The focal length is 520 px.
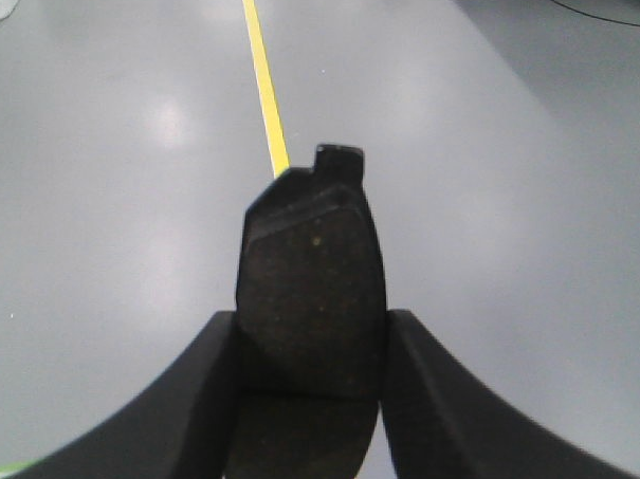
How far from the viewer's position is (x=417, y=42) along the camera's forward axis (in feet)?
7.431

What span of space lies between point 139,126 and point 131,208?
448 mm

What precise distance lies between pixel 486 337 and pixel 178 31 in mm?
1984

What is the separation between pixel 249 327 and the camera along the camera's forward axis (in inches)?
4.89

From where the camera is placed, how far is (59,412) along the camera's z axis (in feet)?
3.732

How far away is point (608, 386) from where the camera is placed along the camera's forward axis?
1169mm

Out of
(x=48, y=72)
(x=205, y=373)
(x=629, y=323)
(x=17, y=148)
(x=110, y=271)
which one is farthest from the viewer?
(x=48, y=72)

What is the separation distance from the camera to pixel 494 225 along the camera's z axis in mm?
1500

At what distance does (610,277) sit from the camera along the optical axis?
1364 mm

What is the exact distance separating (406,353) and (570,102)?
2.083m

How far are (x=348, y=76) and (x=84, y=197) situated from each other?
110.7 centimetres

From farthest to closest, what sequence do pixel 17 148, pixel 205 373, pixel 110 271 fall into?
pixel 17 148 > pixel 110 271 > pixel 205 373

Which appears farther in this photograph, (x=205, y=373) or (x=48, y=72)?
(x=48, y=72)

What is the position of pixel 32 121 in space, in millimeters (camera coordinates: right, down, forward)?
(-1078, -445, 1925)

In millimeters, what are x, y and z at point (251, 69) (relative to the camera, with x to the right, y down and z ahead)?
(-288, -711, 2136)

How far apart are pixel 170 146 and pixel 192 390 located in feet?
5.889

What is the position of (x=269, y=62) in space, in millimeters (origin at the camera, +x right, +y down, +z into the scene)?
(-218, -756, 2187)

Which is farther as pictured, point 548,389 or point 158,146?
point 158,146

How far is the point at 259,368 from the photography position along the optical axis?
5.02 inches

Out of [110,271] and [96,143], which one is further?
[96,143]

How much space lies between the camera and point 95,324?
1291mm

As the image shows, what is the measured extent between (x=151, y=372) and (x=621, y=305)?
113.7 cm

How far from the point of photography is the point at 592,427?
43.74 inches
